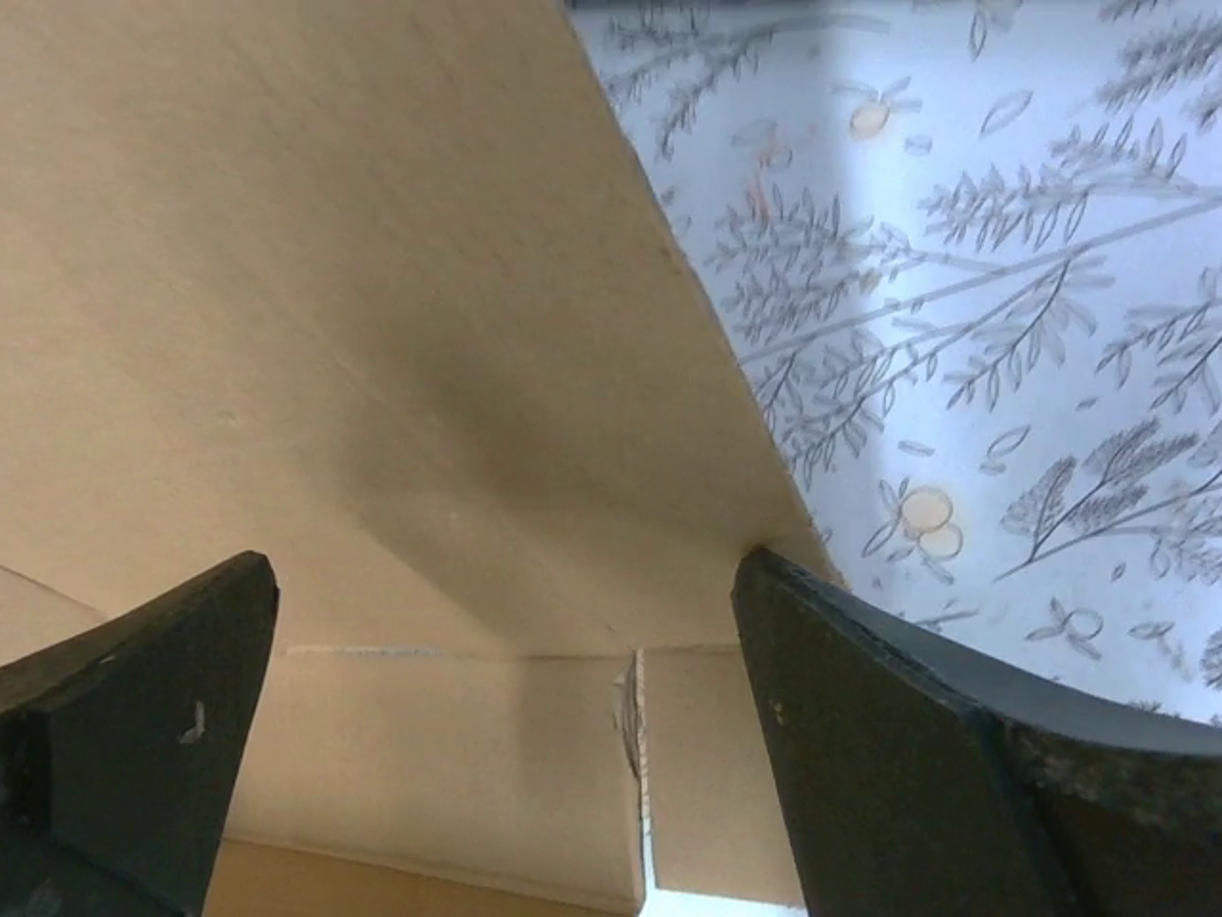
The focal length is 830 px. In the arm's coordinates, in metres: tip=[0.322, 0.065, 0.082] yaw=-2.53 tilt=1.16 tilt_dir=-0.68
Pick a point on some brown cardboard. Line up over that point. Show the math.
Brown cardboard: pixel (722, 851)
Spot straight below the gripper: (583, 579)
Gap right in the image ~ 0.011 m
Gap up in the image ~ -0.061 m
Image right, in the arm's axes = (cos(yaw), sin(yaw)) = (cos(-2.53), sin(-2.53)) = (-0.819, -0.574)
Image up, in the arm's axes = (-sin(yaw), cos(yaw)) = (0.574, -0.819)
Move = gap right * image right + gap up * image up = 0.011 * (-0.819, -0.574) + (-0.061) * (0.574, -0.819) = (-0.044, 0.044) m
Goal = tip + move = (0.322, 0.065) + (-0.044, 0.044) = (0.278, 0.109) m
Distance to move = sqrt((-0.044)**2 + 0.044**2) = 0.062 m
Lined up before moving (within 0.02 m)? 0.062 >= 0.02, so no
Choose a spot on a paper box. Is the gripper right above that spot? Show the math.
Paper box: pixel (188, 281)
Spot straight below the gripper: (583, 579)
Gap right in the image ~ -0.017 m
Gap up in the image ~ 0.039 m
Image right, in the arm's axes = (cos(yaw), sin(yaw)) = (cos(-2.53), sin(-2.53)) = (-0.819, -0.574)
Image up, in the arm's axes = (-sin(yaw), cos(yaw)) = (0.574, -0.819)
Move = gap right * image right + gap up * image up = -0.017 * (-0.819, -0.574) + 0.039 * (0.574, -0.819) = (0.036, -0.022) m
Goal = tip + move = (0.322, 0.065) + (0.036, -0.022) = (0.358, 0.043) m
Distance to move = sqrt(0.036**2 + (-0.022)**2) = 0.042 m
Lined up (within 0.02 m)? 0.042 >= 0.02, so no
